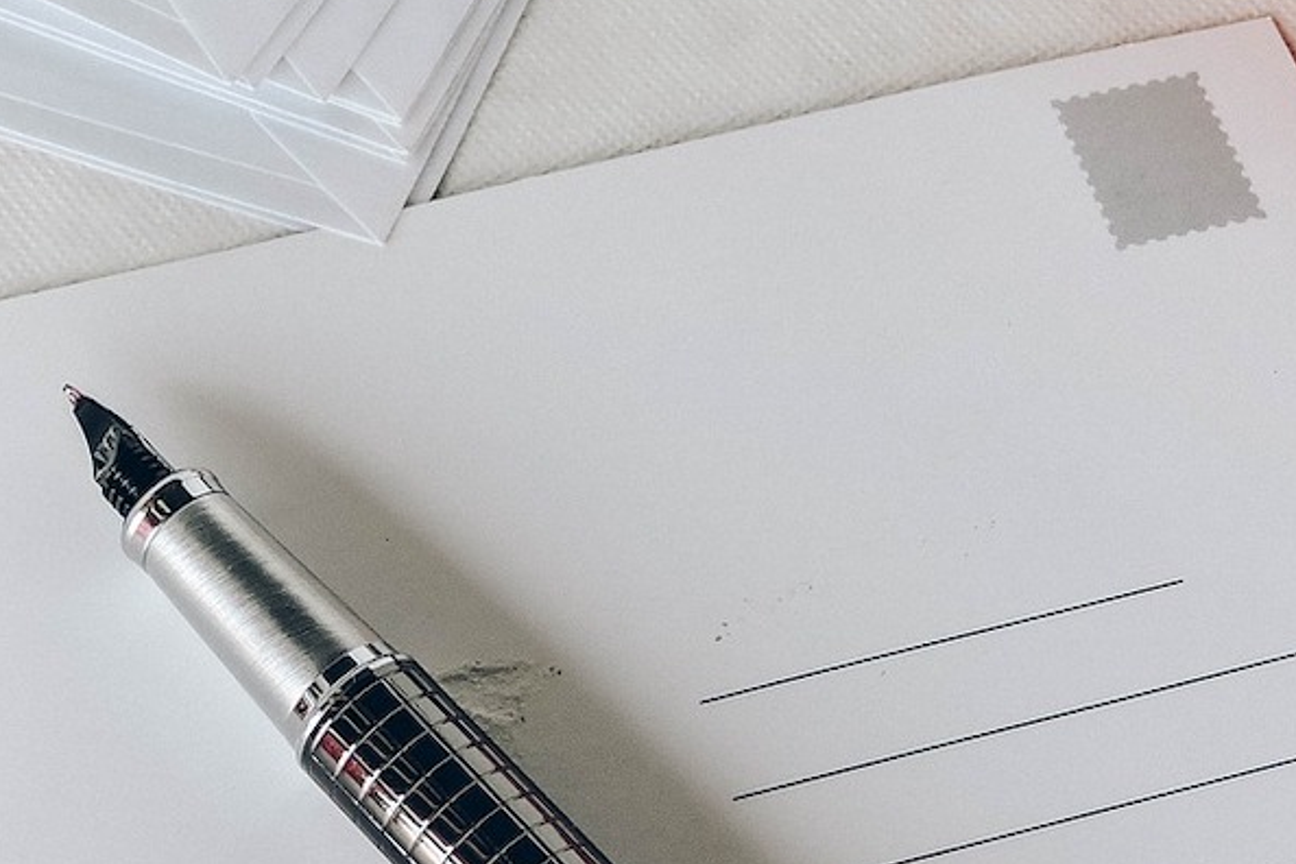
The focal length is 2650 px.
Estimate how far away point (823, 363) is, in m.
0.23
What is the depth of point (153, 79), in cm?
23.3
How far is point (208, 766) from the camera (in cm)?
21.4
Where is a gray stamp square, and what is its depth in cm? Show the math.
Location: (1159, 160)
Edge pixels: (1072, 99), (1257, 219)
Apparent span = sqrt((1257 - 1072)^2 + (219 - 99)^2) = 221 px
Physical span ≈ 2.0 cm
Distance = focal length * physical span / apparent span = 2650 * 2.0 / 221 = 24.0 cm
